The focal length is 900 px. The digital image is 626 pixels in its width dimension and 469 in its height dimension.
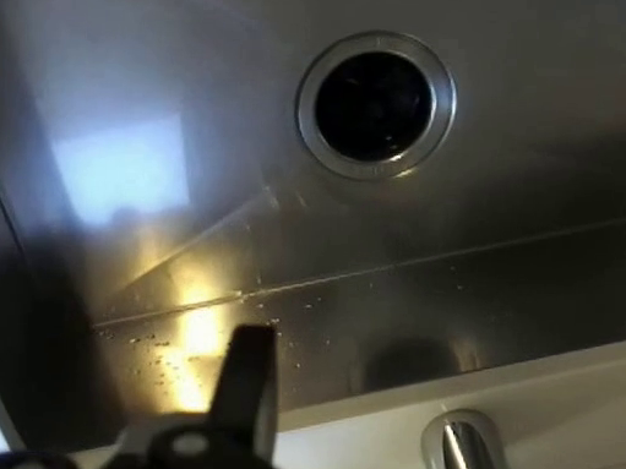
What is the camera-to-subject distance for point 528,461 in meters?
0.642

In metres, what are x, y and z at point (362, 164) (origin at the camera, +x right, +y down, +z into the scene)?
(0.038, -0.053, 0.690)

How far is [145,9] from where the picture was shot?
0.609 meters

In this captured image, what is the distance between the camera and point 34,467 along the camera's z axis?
0.107m

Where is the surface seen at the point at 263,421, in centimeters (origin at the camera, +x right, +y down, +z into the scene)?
(-0.7, 2.8, 13.4)

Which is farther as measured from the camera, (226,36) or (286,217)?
(286,217)

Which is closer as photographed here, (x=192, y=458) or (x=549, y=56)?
(x=192, y=458)

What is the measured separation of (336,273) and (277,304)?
0.180 feet

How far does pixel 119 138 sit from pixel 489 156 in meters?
0.280

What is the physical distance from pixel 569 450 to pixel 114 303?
0.369 meters

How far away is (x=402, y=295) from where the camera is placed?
2.338 feet

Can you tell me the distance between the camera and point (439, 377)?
618 mm

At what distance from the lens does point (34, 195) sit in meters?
0.672

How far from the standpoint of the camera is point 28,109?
638mm

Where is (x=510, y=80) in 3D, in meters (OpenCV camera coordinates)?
(0.147, -0.114, 0.668)

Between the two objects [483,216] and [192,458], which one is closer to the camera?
[192,458]

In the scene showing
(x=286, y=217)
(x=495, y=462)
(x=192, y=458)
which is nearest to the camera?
(x=192, y=458)

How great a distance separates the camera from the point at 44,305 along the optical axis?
0.703 meters

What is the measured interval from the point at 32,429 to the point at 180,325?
0.161 metres

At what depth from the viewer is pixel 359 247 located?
72.6cm

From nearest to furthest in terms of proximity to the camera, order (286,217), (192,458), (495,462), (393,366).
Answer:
(192,458) < (495,462) < (393,366) < (286,217)

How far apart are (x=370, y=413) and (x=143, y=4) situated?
31.1cm

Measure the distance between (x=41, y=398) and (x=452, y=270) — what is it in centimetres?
33.2
